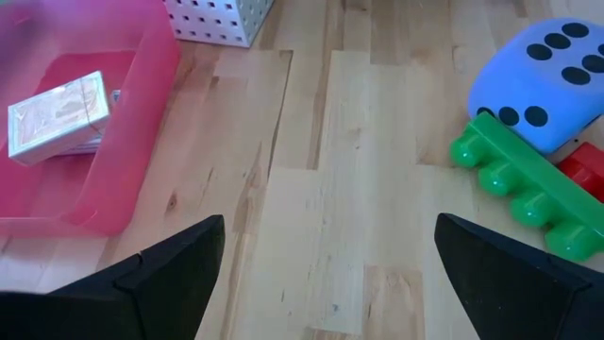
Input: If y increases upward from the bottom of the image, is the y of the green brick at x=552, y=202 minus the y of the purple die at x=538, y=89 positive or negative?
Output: Negative
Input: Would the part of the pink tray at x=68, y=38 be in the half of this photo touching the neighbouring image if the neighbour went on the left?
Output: Yes
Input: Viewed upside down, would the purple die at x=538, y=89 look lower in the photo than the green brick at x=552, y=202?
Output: Yes
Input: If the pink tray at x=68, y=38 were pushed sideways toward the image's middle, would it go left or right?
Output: Right
